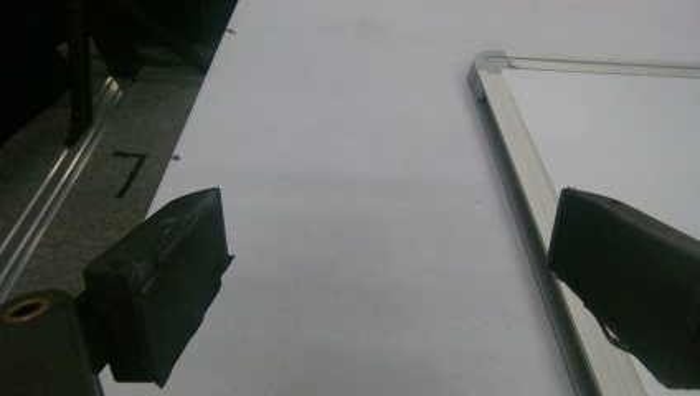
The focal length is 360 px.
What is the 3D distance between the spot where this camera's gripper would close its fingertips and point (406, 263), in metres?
0.05

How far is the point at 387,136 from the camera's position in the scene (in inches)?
8.07

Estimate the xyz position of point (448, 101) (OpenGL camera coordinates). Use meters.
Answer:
(0.063, 0.062, -0.230)

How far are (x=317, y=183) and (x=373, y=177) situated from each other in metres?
0.03

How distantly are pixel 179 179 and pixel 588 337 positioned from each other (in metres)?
0.19

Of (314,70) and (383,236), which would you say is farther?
(314,70)

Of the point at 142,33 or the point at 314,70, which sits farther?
the point at 142,33

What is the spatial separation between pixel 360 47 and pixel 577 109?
0.493 feet

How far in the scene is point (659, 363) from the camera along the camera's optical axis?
67 millimetres

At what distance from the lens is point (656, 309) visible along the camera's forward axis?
0.221 feet

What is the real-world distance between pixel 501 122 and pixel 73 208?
3.526 ft

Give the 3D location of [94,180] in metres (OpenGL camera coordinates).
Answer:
(-0.699, 0.049, -0.974)

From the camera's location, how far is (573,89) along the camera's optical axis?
236 millimetres

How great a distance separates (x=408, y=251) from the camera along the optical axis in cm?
16.0

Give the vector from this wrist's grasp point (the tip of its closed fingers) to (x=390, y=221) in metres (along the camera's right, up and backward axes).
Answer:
(0.009, -0.009, -0.057)

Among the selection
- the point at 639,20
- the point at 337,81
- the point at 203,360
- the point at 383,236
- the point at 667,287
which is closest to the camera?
the point at 667,287

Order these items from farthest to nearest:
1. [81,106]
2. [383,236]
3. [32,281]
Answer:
1. [81,106]
2. [32,281]
3. [383,236]

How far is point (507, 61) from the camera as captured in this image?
0.788 feet

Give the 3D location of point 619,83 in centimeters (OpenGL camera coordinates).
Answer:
(18.4, 7.9, -24.3)

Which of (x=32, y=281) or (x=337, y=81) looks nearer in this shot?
(x=337, y=81)

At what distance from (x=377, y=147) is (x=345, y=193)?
0.04 m

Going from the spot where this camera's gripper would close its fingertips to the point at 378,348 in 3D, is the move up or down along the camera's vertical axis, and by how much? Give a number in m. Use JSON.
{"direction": "down", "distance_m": 0.054}

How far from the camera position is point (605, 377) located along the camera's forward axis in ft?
0.41

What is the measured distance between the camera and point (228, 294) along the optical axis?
0.14 m

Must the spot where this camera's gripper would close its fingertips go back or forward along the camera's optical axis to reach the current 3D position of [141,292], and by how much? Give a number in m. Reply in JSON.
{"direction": "back", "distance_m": 0.053}

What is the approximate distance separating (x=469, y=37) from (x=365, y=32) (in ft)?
0.27

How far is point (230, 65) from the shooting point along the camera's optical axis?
235mm
